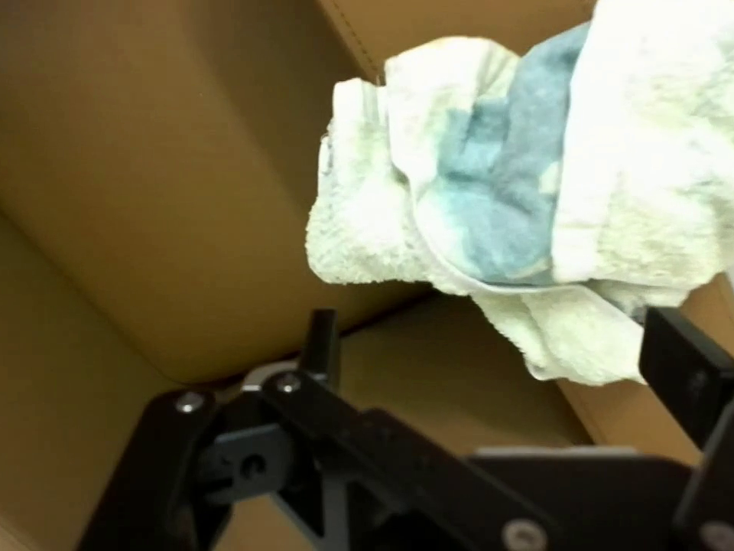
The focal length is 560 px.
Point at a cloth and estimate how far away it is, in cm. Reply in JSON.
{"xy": [459, 205], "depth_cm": 23.9}
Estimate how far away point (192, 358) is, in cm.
73.4
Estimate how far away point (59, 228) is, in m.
0.646
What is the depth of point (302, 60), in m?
0.481
